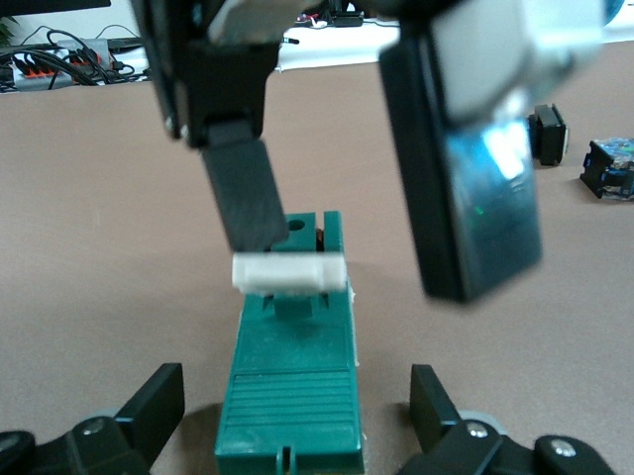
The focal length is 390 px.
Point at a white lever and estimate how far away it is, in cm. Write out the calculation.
Location: (288, 270)
Endpoints: (232, 274), (347, 274)
Apparent size = 347 - 232 = 115 px
Physical size ≈ 3.8 cm
Distance from the camera = focal length · physical size / apparent size = 390 · 3.8 / 115 = 12.9 cm
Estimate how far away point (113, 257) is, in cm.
23.9
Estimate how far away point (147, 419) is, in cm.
12.1
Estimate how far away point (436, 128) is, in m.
0.089
